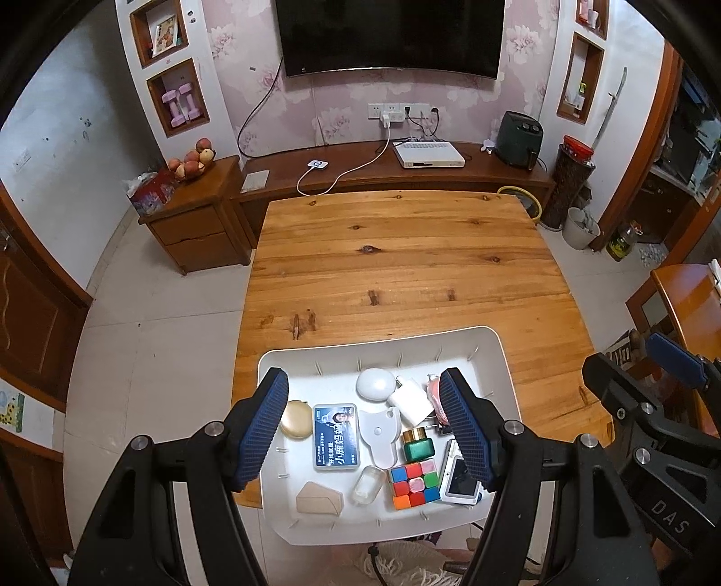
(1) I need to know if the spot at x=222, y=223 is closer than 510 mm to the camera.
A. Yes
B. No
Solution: B.
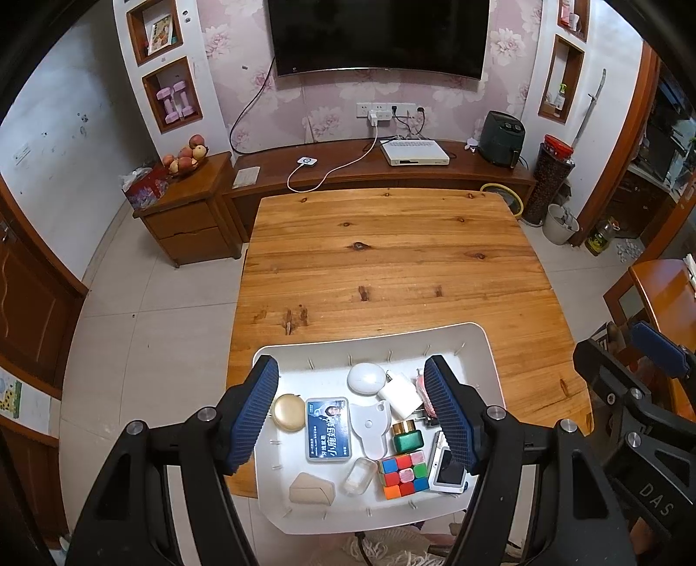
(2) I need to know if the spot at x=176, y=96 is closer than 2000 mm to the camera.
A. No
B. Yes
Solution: B.
